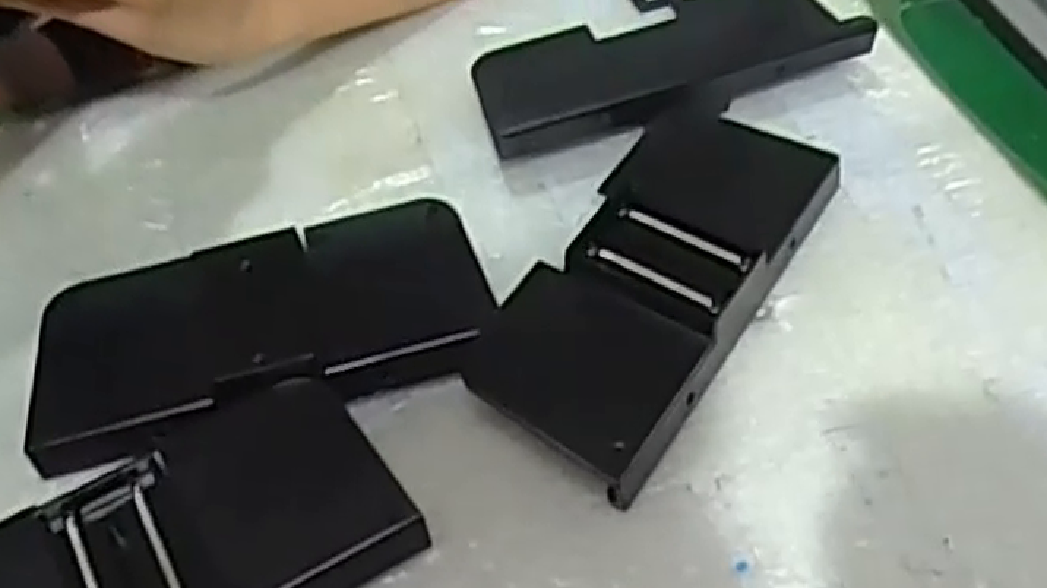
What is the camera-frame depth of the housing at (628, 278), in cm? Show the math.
Edges: (753, 128), (546, 443)
True size across the view ≈ 13.7 cm
Size in the image = √((753 - 546)² + (443 - 128)²) = 377 px
Focal length ≈ 1110 px
Distance = focal length × true size / size in the image = 1110 × 13.7 / 377 = 40.3 cm
